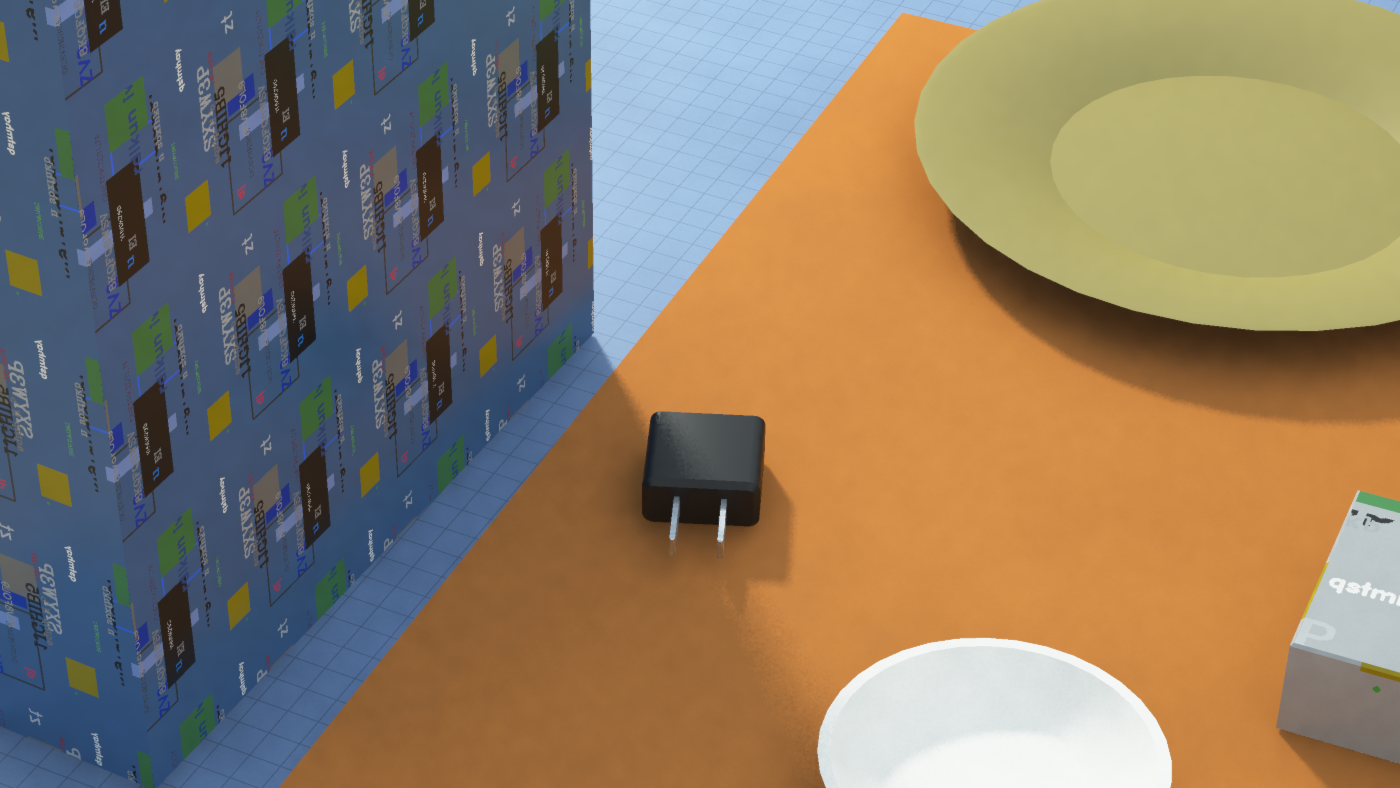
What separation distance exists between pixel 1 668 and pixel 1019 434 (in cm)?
29.0

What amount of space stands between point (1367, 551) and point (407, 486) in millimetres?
252

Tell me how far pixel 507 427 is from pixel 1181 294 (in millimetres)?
201

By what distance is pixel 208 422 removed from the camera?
74.3 centimetres

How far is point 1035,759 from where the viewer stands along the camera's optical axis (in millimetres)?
779

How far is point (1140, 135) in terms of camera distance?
1.006m

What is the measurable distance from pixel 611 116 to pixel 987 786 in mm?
326

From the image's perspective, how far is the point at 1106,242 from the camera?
3.136 feet

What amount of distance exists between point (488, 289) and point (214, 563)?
128 millimetres

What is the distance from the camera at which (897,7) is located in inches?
42.42

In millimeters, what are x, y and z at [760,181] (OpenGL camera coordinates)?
(19, 67, -991)

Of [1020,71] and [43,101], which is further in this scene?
[1020,71]

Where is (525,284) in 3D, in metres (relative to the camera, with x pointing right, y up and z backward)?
(-0.048, 0.030, -0.874)

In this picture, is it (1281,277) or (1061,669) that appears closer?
(1061,669)

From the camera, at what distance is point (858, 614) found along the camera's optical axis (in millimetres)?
827

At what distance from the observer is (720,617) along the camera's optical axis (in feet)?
2.709

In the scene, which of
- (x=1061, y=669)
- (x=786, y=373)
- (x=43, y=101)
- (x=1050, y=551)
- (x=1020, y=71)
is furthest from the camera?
(x=1020, y=71)

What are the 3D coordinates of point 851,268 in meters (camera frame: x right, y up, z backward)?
(0.046, 0.038, -0.953)

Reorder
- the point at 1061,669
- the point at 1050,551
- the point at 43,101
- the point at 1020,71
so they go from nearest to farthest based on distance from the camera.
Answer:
the point at 43,101, the point at 1061,669, the point at 1050,551, the point at 1020,71

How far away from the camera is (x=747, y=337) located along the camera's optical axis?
3.032 ft

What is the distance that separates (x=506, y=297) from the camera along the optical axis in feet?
2.839

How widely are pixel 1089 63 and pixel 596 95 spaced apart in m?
0.161

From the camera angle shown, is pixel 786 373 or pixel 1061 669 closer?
pixel 1061 669
